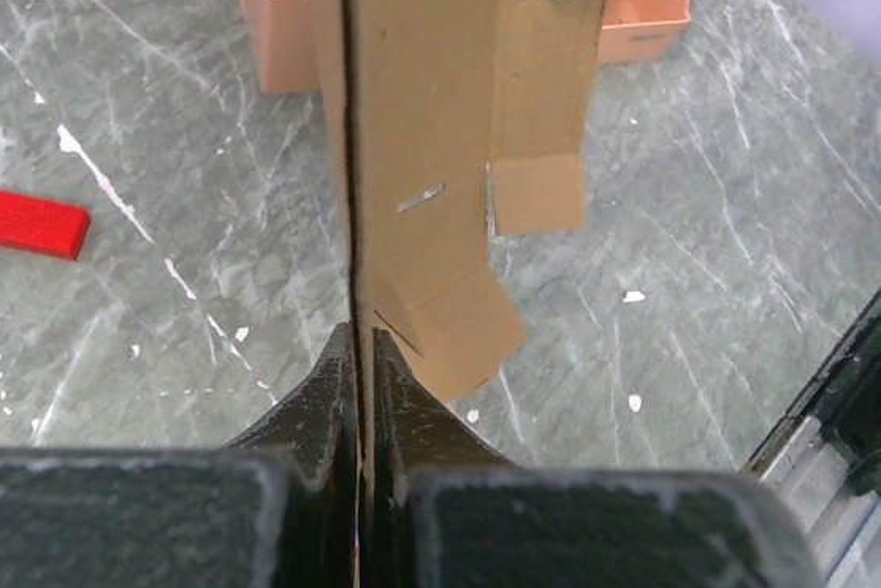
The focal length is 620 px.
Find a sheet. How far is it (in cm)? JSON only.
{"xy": [422, 118], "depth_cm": 26.1}
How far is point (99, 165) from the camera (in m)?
0.378
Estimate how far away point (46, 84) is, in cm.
39.3
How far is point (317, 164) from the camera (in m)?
0.406
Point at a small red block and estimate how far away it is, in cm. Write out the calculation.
Location: (26, 222)
Edges: (23, 249), (34, 195)
Apparent span = √((34 - 23)² + (249 - 195)²) = 55 px
Actual span ≈ 3.2 cm
Depth = focal length × actual span / apparent span = 620 × 3.2 / 55 = 36.1 cm
